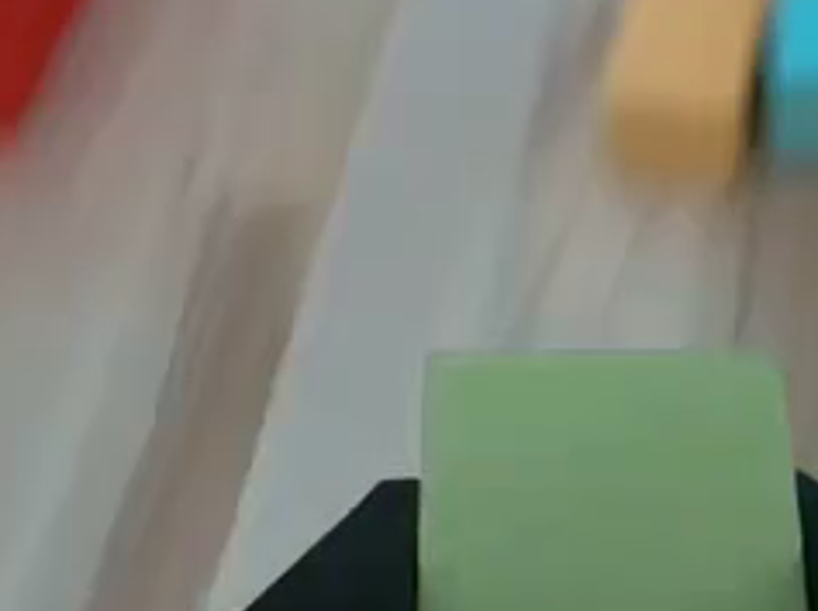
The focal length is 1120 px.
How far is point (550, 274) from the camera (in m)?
0.253
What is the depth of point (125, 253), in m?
0.276
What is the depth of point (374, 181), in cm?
27.1
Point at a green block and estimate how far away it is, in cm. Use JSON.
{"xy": [609, 471], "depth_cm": 9.1}
